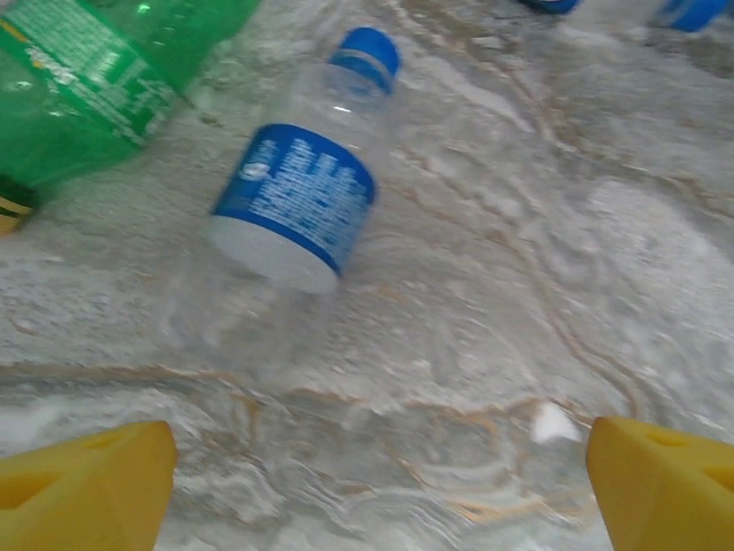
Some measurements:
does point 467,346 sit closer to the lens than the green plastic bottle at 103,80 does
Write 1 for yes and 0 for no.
0
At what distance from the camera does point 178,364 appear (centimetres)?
18.9 centimetres
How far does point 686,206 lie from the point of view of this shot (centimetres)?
24.0 centimetres
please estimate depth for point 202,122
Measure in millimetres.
216 millimetres
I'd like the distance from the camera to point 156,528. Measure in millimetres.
87 millimetres
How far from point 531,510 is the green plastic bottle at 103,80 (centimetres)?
24.1 centimetres
